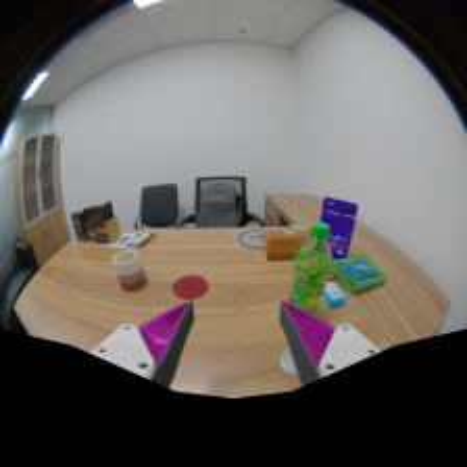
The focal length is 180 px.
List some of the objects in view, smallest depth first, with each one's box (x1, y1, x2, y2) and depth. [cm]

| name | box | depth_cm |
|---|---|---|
| green plastic bottle | [290, 223, 331, 313] | 24.3 |
| blue and white box | [323, 281, 346, 306] | 35.6 |
| green cloth | [334, 254, 386, 294] | 35.8 |
| ceramic cup | [113, 250, 148, 292] | 37.5 |
| red round coaster | [173, 275, 208, 298] | 42.2 |
| purple pouch | [321, 198, 359, 259] | 48.4 |
| brown wooden box | [263, 229, 309, 261] | 51.4 |
| black and brown box | [83, 202, 115, 223] | 57.6 |
| black and brown box | [85, 217, 121, 244] | 60.3 |
| booklet | [108, 233, 154, 248] | 65.5 |
| black office chair | [175, 177, 265, 227] | 128.8 |
| black office chair | [131, 183, 181, 229] | 152.4 |

